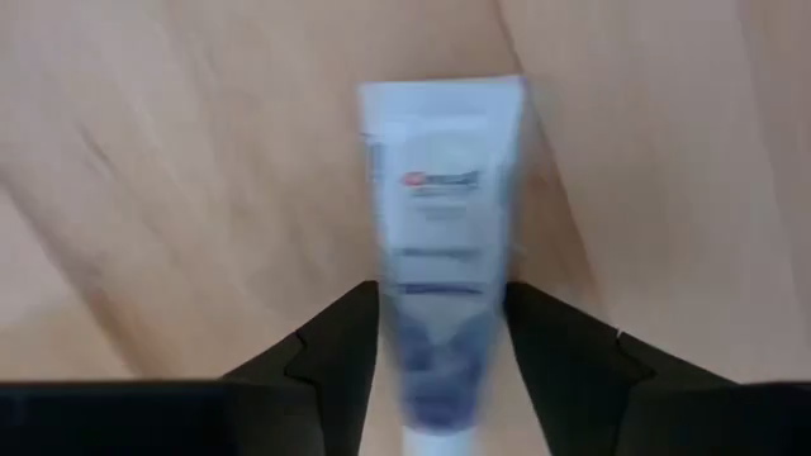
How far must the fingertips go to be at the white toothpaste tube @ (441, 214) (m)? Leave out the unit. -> 0.029
